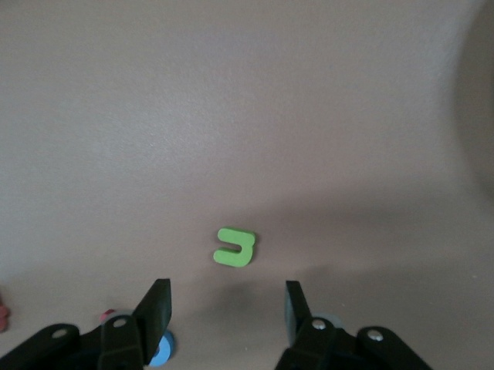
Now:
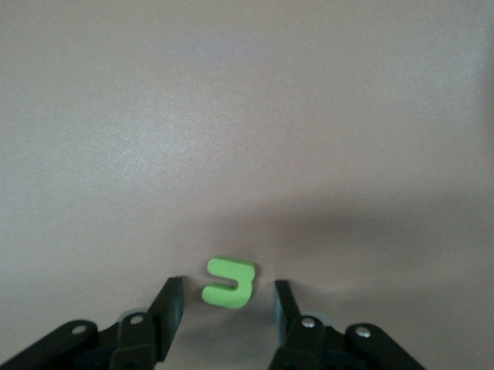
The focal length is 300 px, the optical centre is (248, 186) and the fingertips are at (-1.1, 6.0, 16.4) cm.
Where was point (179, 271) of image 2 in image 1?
[194, 239]
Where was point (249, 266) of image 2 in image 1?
[251, 234]
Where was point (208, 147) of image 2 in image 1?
[217, 140]
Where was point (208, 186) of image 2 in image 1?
[218, 171]
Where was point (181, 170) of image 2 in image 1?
[197, 159]
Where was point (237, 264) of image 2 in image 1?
[241, 232]
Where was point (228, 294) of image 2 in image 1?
[233, 256]
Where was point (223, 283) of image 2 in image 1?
[230, 247]
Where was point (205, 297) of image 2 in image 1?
[216, 258]
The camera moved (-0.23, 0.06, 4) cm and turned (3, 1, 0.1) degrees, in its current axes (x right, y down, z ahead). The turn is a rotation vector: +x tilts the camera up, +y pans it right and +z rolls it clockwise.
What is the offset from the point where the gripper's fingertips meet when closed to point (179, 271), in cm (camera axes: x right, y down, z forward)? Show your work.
Match in image 1: (194, 239)
Lens distortion: small, but the point shifts too little to triangulate reliably
Depth by eye ≈ 15.9 cm
Right of the camera = (x - centre x) * depth / focal length = (179 - 248) * 15.9 / 300 = -3.7 cm
Down from the camera = (y - centre y) * depth / focal length = (271 - 186) * 15.9 / 300 = 4.5 cm
Offset = (right, down, depth) - fingertips = (-3.7, 4.5, 15.9) - (-1.1, 6.0, 16.4) = (-2.6, -1.5, -0.5) cm
Between the fingers? maybe
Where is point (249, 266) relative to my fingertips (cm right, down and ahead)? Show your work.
Match in image 1: (251, 234)
Lens distortion: small
Corrected for the turn = (251, 234) rotated by (-3, -1, -0.1) degrees = (246, 250)
Shift in y = 250 - 266 = -16 px
Pixels from centre = 250 - 186 = 64 px
Depth = (focal length * move down - pixels from centre * move ahead) / shift = (300 * 0.06 - 64 * 4) / (-16) = (18 - 256) / (-16) = -238 / (-16) = 14.9 cm
Right of the camera = (x - centre x) * depth / focal length = (249 - 248) * 14.9 / 300 = 0.0 cm
Down from the camera = (y - centre y) * depth / focal length = (266 - 186) * 14.9 / 300 = 4.0 cm
Offset = (right, down, depth) - fingertips = (0.0, 4.0, 14.9) - (-1.1, 6.0, 16.4) = (1.1, -2.0, -1.5) cm
Between the fingers? no
